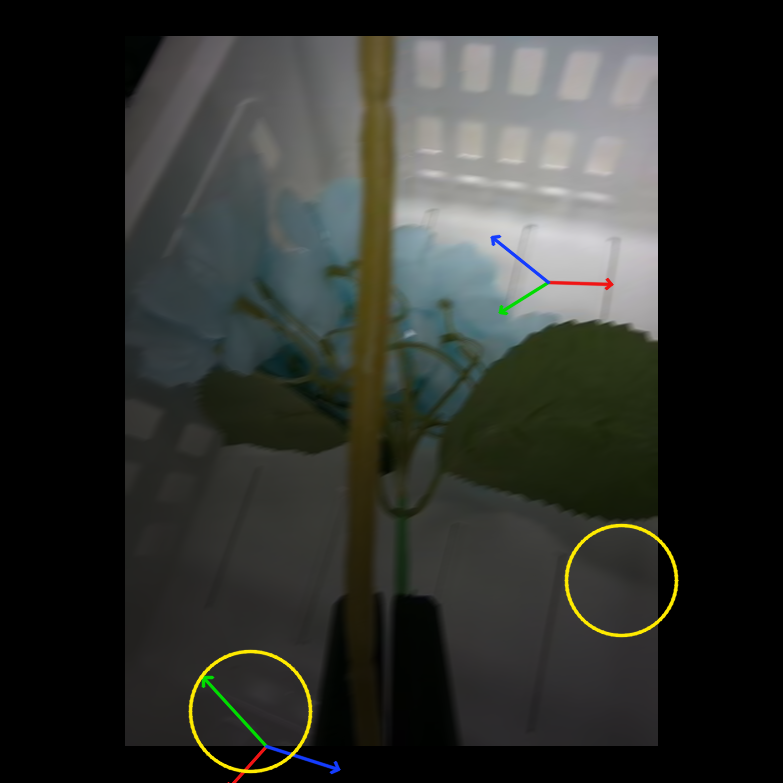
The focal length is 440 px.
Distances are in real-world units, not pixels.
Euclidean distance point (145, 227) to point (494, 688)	24.5 cm
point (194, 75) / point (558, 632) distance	29.7 cm
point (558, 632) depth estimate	19.7 cm
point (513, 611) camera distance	19.8 cm
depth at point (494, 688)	19.0 cm
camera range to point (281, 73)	22.7 cm
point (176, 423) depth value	21.1 cm
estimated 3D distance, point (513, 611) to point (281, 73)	29.4 cm
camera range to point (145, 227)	17.2 cm
